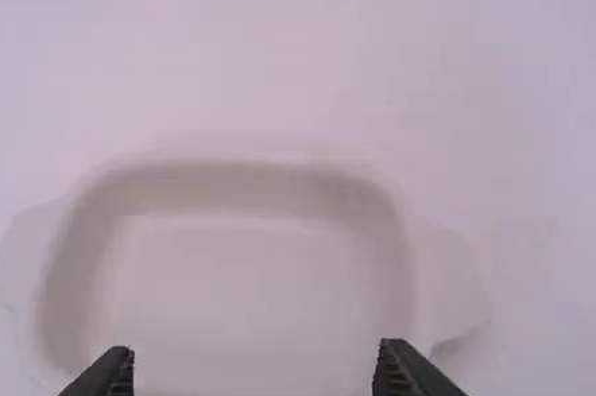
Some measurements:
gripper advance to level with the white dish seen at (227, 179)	21 centimeters.
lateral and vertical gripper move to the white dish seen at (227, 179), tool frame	Left: 2 centimeters / down: 6 centimeters.
